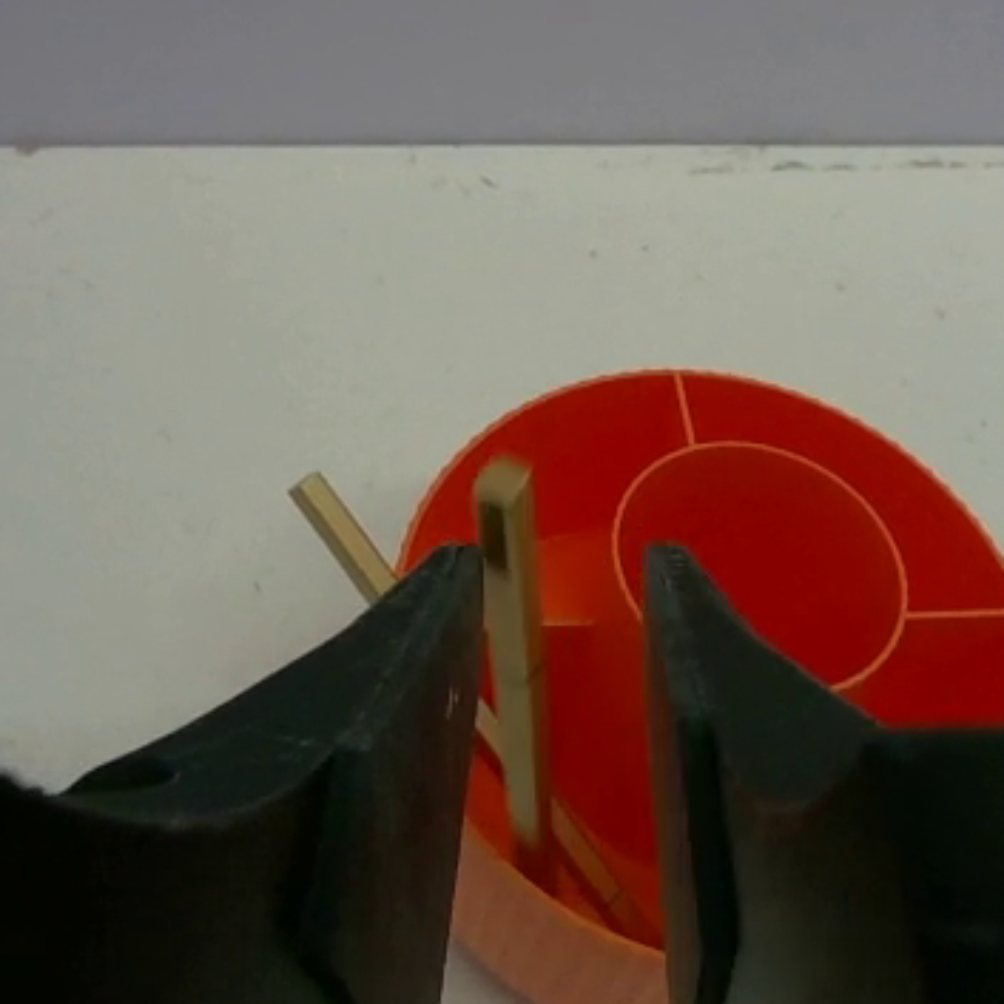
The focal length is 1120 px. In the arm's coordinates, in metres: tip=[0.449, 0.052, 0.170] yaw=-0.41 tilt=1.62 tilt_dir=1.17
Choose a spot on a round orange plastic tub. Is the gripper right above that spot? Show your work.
Round orange plastic tub: at (854, 561)
Spot straight below the gripper: (526, 709)
Error right in the image ≈ 0.072 m
Error up in the image ≈ 0.056 m
Image right, in the arm's axes = (cos(yaw), sin(yaw)) = (cos(-0.41), sin(-0.41)) = (0.917, -0.399)
Image up, in the arm's axes = (-sin(yaw), cos(yaw)) = (0.399, 0.917)
Move = error right · image right + error up · image up = 0.072 · (0.917, -0.399) + 0.056 · (0.399, 0.917) = (0.088, 0.023) m
Target = tip + move = (0.449, 0.052) + (0.088, 0.023) = (0.537, 0.075) m
Distance to move = √(0.088² + 0.023²) = 0.091 m
Lined up (within 0.02 m)? 0.091 ≥ 0.02, so no
